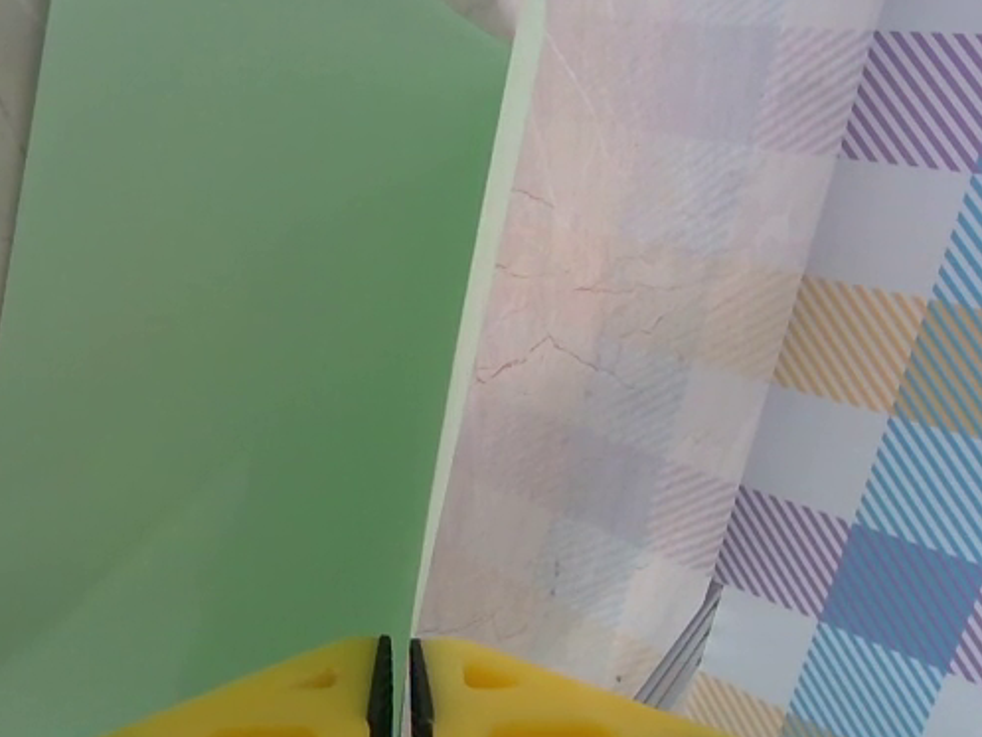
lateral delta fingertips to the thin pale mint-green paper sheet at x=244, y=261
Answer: Left by 22 millimeters.
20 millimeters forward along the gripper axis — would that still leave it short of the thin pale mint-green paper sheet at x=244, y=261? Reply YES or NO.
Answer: YES.
